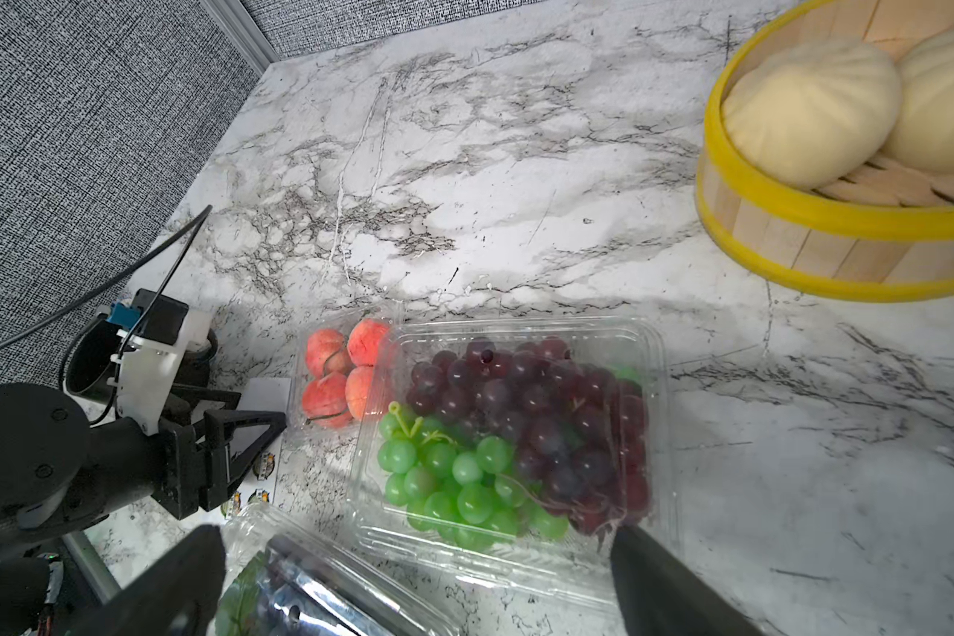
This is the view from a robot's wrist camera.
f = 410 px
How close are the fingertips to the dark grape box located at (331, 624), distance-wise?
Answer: About 0.161 m from the dark grape box located at (331, 624).
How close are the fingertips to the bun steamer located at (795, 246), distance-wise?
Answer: About 0.260 m from the bun steamer located at (795, 246).
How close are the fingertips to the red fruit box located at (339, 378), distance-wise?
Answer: About 0.248 m from the red fruit box located at (339, 378).
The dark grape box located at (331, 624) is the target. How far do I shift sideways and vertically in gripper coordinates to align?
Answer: To line the gripper up with the dark grape box located at (331, 624) in its own frame, it should move 0.047 m to the left and 0.140 m down.
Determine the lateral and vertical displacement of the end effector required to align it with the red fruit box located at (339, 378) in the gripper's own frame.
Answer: The in-plane displacement from the gripper axis to the red fruit box located at (339, 378) amounts to 0.068 m to the left and 0.099 m down.
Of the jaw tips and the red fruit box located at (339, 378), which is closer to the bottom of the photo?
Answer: The jaw tips are closer to the bottom edge than the red fruit box located at (339, 378).
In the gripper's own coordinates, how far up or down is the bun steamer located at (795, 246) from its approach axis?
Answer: The up/down move of the end effector in its own frame that lines it up with the bun steamer located at (795, 246) is 0.023 m up.
